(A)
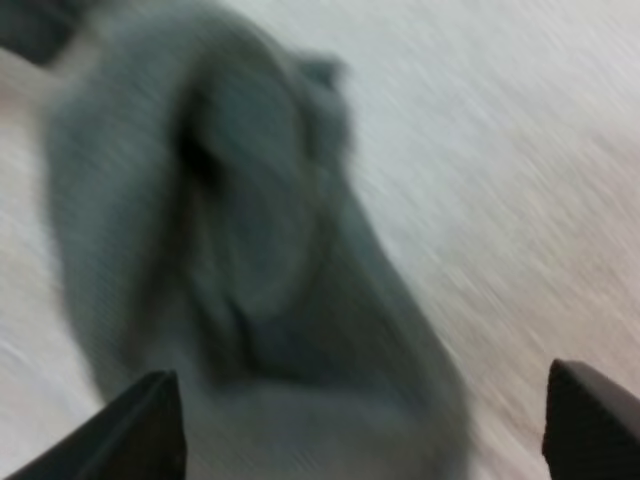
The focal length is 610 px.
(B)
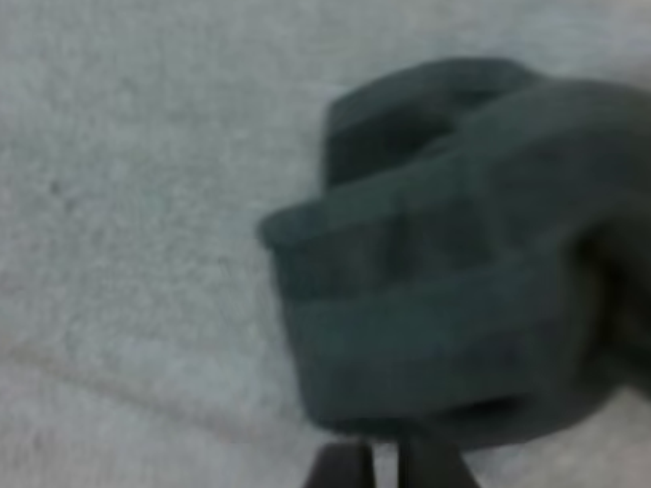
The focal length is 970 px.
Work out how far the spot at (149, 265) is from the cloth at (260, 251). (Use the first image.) 5 centimeters
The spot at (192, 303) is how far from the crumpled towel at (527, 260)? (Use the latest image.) 11 centimeters
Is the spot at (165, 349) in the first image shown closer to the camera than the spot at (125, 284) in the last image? yes
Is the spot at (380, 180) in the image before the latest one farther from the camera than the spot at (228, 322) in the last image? no
